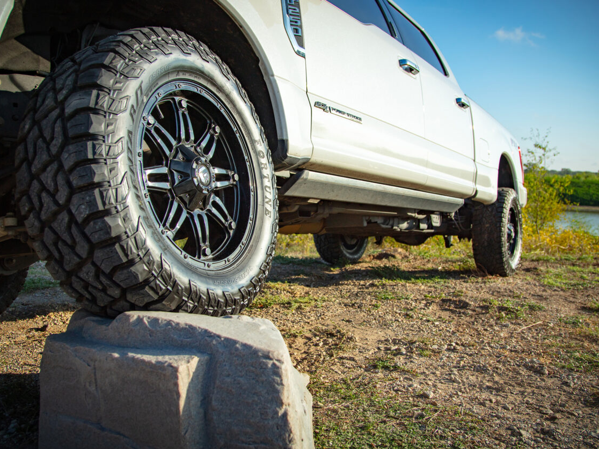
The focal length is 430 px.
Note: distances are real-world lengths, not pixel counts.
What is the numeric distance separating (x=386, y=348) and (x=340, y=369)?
380 mm

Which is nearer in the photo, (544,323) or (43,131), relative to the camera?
(43,131)

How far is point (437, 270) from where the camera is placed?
5124 mm

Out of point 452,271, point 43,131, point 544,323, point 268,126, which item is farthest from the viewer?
point 452,271

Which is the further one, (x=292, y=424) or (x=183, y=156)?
(x=183, y=156)

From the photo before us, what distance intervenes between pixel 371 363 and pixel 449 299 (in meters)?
1.61

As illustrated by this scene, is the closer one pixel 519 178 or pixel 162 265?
pixel 162 265

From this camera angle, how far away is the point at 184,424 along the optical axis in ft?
3.38

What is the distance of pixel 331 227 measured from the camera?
3.50 m

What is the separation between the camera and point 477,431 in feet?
4.39

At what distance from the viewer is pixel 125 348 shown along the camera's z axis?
1.16 metres

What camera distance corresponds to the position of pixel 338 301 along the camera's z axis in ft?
10.3

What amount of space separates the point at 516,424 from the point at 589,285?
3.44m

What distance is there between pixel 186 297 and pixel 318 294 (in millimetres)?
2126

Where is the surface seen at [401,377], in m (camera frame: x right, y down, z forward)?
(0.41, 0.62, 1.72)

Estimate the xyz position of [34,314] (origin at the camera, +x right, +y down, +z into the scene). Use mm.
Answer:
(-1679, 572, 2705)

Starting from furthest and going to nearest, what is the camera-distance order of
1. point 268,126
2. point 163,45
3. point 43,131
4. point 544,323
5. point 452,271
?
point 452,271, point 544,323, point 268,126, point 163,45, point 43,131

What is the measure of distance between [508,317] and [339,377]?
1.60 metres

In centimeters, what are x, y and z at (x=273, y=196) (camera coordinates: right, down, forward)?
(-11, -12, 183)

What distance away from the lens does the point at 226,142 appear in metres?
1.75

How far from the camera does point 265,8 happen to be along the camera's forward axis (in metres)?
1.85

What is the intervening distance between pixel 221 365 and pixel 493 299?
275 cm

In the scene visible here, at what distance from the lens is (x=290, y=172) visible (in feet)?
6.91
